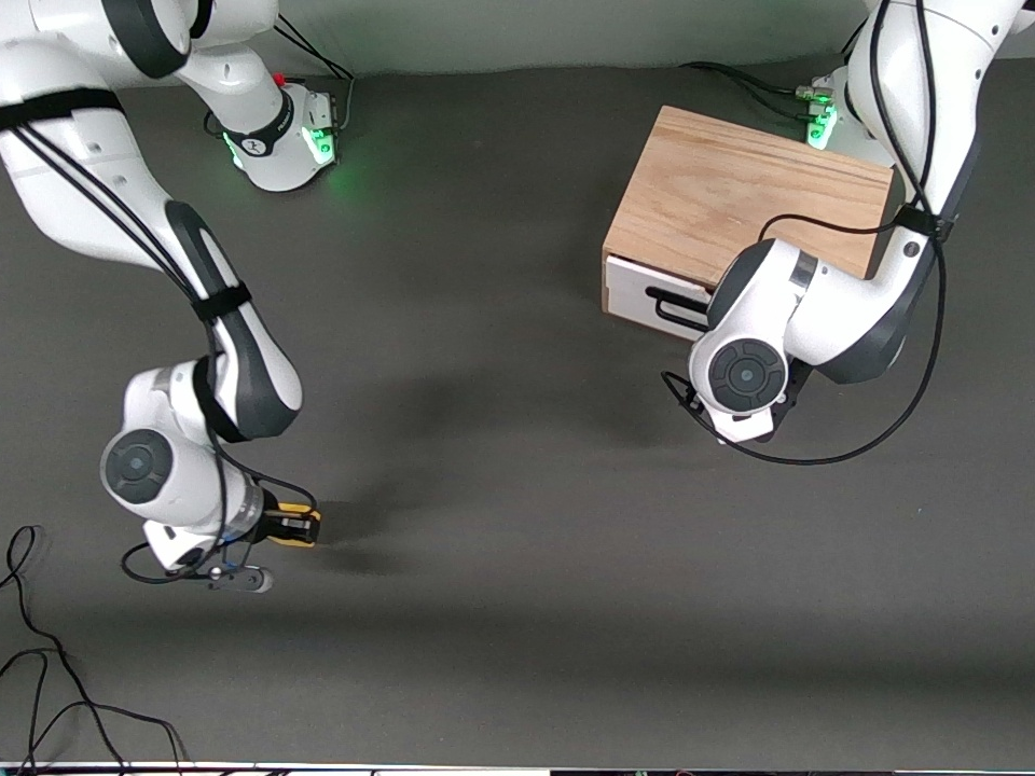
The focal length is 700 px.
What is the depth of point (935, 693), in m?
0.937
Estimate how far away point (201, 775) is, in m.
0.950
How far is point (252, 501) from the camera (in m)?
0.792
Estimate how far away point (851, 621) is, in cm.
97.1
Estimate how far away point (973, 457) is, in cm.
104.4
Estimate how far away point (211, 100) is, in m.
1.070
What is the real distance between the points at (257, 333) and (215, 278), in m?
0.069
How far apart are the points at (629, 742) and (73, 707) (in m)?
0.766
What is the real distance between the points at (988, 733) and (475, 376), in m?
0.862
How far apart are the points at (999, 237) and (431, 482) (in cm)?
101.5
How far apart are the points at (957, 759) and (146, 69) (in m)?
1.240
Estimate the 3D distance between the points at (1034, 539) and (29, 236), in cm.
171.8
